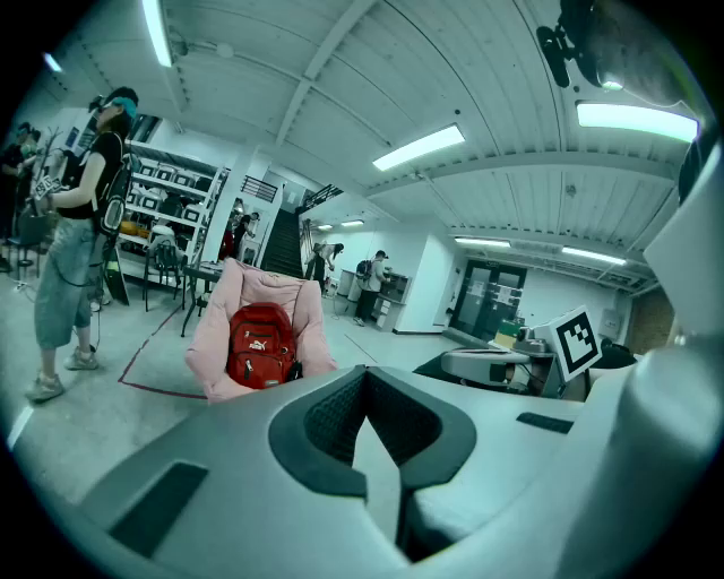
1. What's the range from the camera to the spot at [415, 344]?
About 344 cm from the camera.
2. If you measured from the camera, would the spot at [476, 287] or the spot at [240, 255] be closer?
The spot at [240, 255] is nearer.
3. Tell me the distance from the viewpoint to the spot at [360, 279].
Roughly 361 cm from the viewpoint.
